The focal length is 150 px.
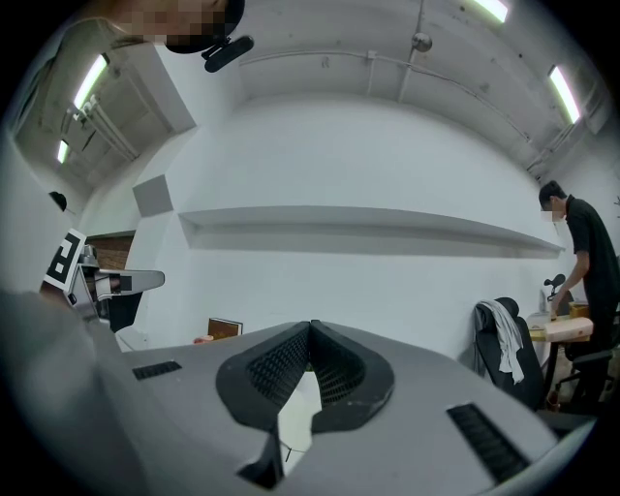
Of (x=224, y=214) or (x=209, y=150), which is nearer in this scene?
(x=224, y=214)

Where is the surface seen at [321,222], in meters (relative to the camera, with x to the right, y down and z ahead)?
(0.048, -0.126, 0.702)

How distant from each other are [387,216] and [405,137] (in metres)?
0.699

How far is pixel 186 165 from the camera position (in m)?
0.621

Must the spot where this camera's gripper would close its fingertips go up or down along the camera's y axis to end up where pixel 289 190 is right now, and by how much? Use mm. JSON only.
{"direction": "up", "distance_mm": 305}

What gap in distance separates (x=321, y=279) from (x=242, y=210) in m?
0.470

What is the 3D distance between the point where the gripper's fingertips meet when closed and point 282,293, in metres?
0.547

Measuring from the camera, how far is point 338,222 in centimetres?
68.9

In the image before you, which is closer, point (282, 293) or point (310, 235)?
point (282, 293)

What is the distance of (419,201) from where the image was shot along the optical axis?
56.4cm

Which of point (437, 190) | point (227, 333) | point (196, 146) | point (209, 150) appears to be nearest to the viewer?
point (227, 333)

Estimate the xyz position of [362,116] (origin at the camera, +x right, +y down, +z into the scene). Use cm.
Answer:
(39.0, -99.7, 85.4)

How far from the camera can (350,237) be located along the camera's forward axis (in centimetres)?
69.2

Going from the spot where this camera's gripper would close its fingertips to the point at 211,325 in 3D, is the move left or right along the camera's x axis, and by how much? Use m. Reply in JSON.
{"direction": "left", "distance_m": 0.432}

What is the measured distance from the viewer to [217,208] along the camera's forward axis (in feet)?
1.980

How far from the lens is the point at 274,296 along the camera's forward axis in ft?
2.020

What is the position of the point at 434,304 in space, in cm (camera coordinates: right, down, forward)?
(59.4, 27.3, 55.7)

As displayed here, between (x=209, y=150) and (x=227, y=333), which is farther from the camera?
(x=209, y=150)

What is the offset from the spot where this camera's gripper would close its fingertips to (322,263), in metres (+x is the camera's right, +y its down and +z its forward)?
(0.056, 0.015, 0.551)

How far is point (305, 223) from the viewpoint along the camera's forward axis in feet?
2.348

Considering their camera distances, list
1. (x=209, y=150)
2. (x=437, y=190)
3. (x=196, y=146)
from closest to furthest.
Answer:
(x=437, y=190)
(x=196, y=146)
(x=209, y=150)

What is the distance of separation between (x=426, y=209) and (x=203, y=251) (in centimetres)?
114.2

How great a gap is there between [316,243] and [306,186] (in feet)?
0.868

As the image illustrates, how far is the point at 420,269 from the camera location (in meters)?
0.620

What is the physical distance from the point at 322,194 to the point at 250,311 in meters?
0.599

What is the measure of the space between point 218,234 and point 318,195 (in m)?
0.583

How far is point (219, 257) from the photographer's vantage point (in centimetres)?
68.9
